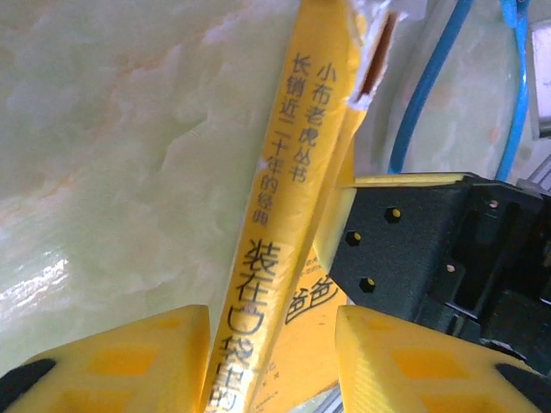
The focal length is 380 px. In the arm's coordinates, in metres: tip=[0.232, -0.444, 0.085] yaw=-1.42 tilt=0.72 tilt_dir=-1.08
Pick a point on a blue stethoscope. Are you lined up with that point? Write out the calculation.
Blue stethoscope: pixel (514, 2)
Spot straight below the gripper: (272, 299)
Gap right in the image ≈ 0.231 m
Gap up in the image ≈ 0.098 m
Image right, in the arm's axes = (cos(yaw), sin(yaw)) = (cos(-1.42), sin(-1.42)) = (0.150, -0.989)
Image up, in the arm's axes = (-sin(yaw), cos(yaw)) = (0.989, 0.150)
Move = gap right × image right + gap up × image up = 0.231 × (0.150, -0.989) + 0.098 × (0.989, 0.150) = (0.132, -0.214) m
Target = tip + move = (0.232, -0.444) + (0.132, -0.214) = (0.364, -0.658) m
Distance to move = √(0.132² + (-0.214)²) = 0.251 m
Lined up (within 0.02 m)? 0.251 ≥ 0.02, so no
